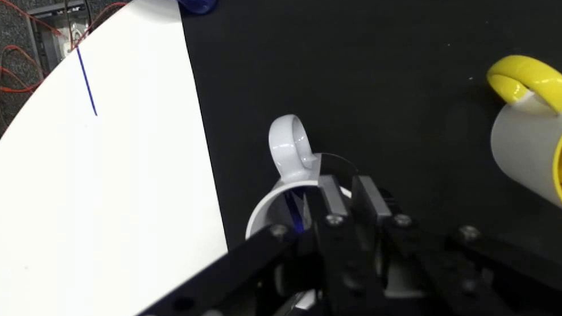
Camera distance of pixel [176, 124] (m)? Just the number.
0.352
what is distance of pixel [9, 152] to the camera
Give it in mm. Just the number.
387
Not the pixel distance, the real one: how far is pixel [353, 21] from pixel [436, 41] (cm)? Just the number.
6.6
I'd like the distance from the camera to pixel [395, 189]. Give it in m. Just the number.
0.333
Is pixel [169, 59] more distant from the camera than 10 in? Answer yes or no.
yes
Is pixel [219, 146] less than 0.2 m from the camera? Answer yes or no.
no
